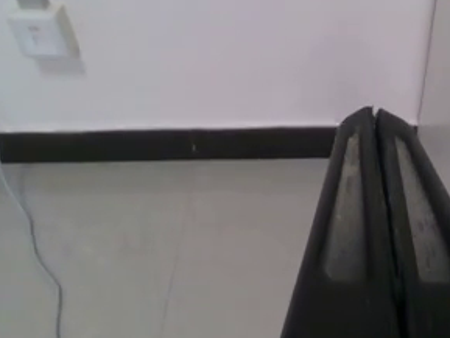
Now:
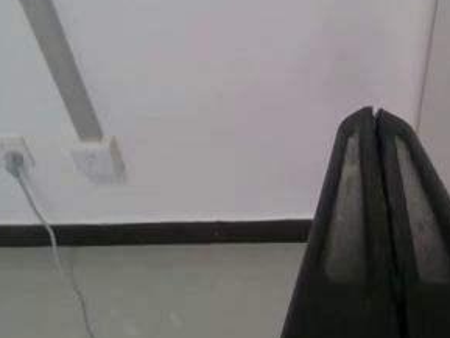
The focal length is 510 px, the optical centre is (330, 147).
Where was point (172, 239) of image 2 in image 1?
[141, 153]
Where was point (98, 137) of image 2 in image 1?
[43, 4]
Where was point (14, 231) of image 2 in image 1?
out of view
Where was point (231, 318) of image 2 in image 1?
[211, 239]
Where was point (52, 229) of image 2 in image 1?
out of view
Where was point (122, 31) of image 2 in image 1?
out of view
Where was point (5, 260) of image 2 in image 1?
out of view
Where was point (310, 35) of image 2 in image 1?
out of view
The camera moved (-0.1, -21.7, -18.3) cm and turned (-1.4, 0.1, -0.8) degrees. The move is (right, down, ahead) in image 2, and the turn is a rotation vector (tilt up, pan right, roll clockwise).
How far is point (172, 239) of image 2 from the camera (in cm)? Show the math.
Match in image 1: (141, 153)
Lens distortion: small
With the camera's turn undone = (141, 153) rotated by (1.4, -0.1, 0.8) degrees = (140, 138)
Disparity in y = 138 − 239 = -101 px
Pixels from centre = 138 − 147 = -9 px
Depth = (focal length × move down − pixels from centre × move ahead) / disparity = (510 × (-21.7) − (-9) × (-18.3)) / (-101) = (-11067 − 164.7) / (-101) = -11231.7 / (-101) = 111.2 cm
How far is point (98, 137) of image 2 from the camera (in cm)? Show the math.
Match in image 1: (43, 4)
Lens distortion: small
With the camera's turn undone = (43, 4) rotated by (1.4, -0.1, 0.8) degrees = (42, -14)
Disparity in y = -14 − 137 = -151 px
Pixels from centre = -14 − 147 = -161 px
Depth = (focal length × move down − pixels from centre × move ahead) / disparity = (510 × (-21.7) − (-161) × (-18.3)) / (-151) = (-11067 − 2946.3) / (-151) = -14013.3 / (-151) = 92.8 cm
